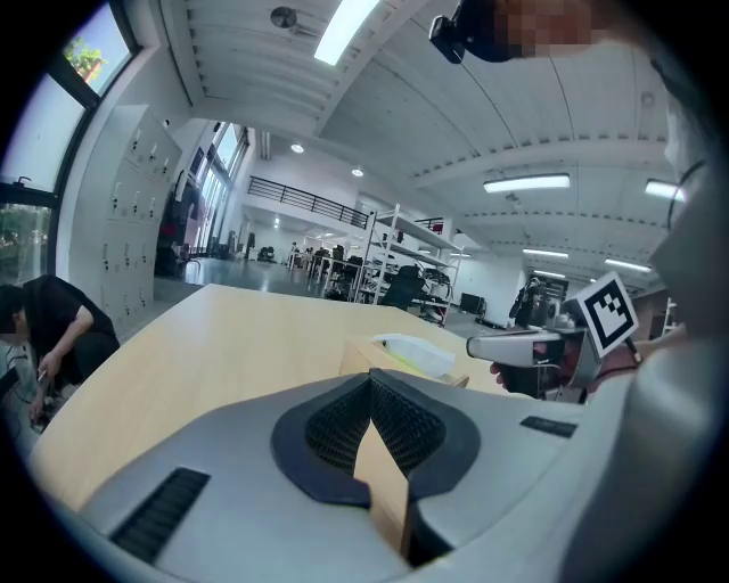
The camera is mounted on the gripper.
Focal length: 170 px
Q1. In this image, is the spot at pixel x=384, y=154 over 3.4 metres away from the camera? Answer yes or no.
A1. No

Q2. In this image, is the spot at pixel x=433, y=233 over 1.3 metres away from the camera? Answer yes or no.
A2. Yes

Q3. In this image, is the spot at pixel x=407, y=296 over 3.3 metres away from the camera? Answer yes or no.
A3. No

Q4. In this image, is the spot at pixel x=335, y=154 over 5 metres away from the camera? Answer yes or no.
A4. No

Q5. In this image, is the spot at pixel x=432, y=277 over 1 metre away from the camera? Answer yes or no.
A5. Yes

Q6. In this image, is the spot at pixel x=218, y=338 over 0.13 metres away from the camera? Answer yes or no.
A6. Yes

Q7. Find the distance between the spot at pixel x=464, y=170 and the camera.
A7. 1.95 metres

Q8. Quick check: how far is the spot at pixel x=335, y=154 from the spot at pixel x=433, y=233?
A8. 2.00 metres

